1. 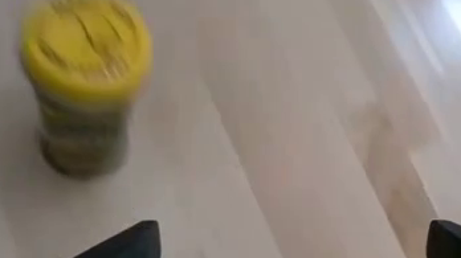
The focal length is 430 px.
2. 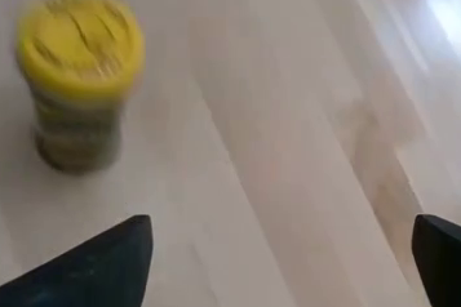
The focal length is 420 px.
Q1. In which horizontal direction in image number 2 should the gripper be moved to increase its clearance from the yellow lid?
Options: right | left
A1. right

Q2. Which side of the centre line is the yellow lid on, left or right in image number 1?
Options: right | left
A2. left

